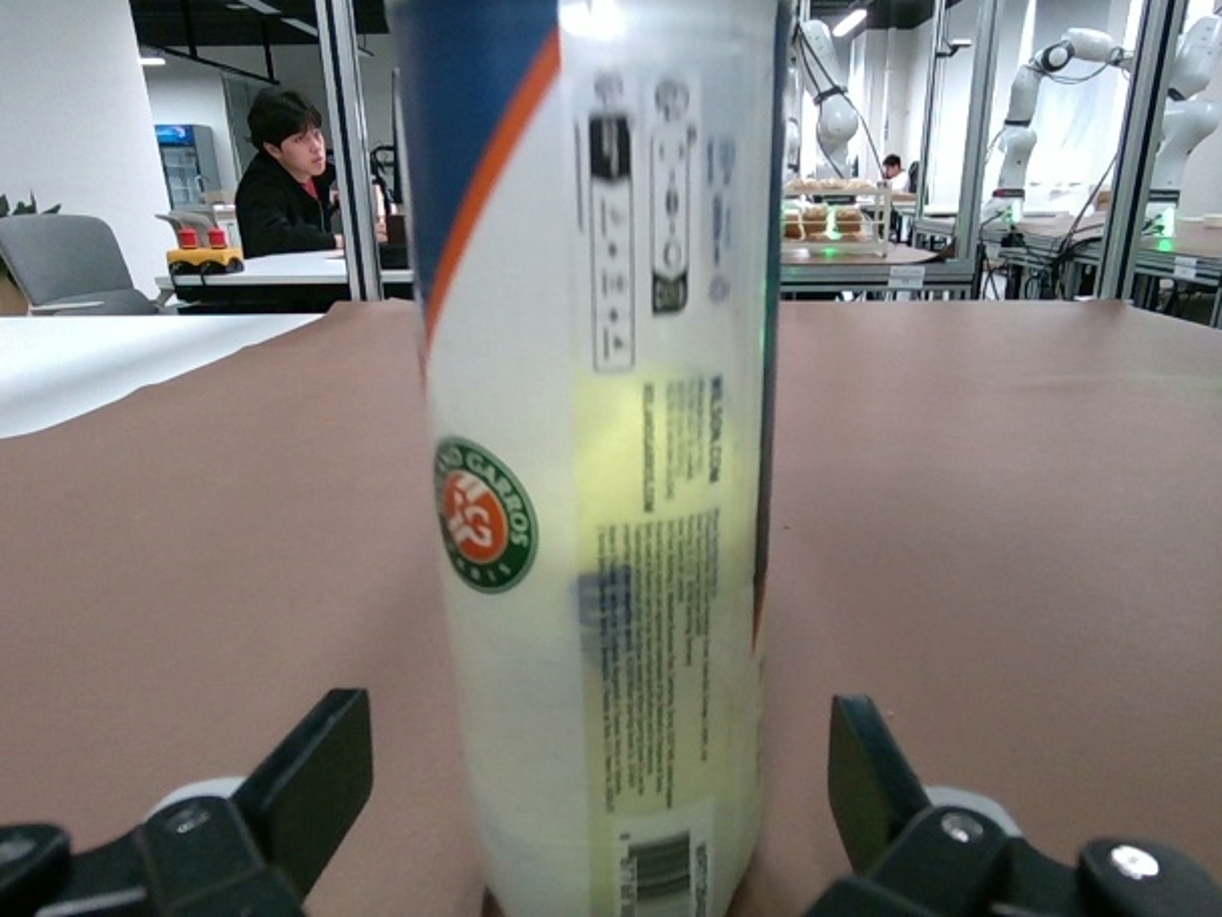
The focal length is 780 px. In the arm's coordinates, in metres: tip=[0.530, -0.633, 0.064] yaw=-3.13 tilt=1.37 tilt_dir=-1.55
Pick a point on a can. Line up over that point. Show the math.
Can: pixel (591, 435)
Going straight down, the gripper lands: below the picture
Error right in the picture ≈ 0.002 m
Error up in the picture ≈ -0.011 m (measured parallel to the ground, though from here the point appears above the landing spot)
Picture right, in the arm's axes = (cos(yaw), sin(yaw)) = (cos(-3.13), sin(-3.13)) = (-1.000, -0.012)
Picture up, in the arm's axes = (-sin(yaw), cos(yaw)) = (0.012, -1.000)
Move = error right · picture right + error up · picture up = 0.002 · (-1.000, -0.012) + (-0.011) · (0.012, -1.000) = (-0.002, 0.011) m
Goal = tip + move = (0.530, -0.633) + (-0.002, 0.011) = (0.528, -0.622) m
Distance to move = √((-0.002)² + 0.011²) = 0.011 m
Lined up before moving (within 0.02 m)? 0.011 < 0.02, so yes
